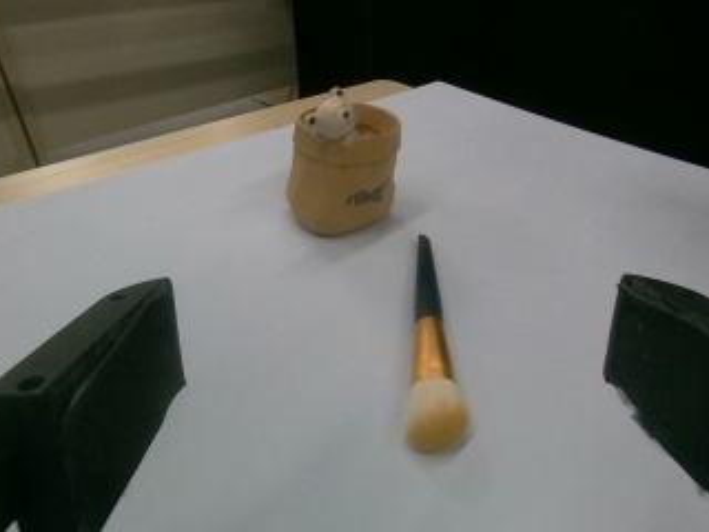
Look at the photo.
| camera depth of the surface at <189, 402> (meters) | 0.24 |
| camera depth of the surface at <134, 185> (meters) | 0.40 |
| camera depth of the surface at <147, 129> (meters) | 1.55 |
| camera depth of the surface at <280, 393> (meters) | 0.25 |
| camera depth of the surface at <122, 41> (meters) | 1.37 |
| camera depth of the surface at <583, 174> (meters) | 0.47 |
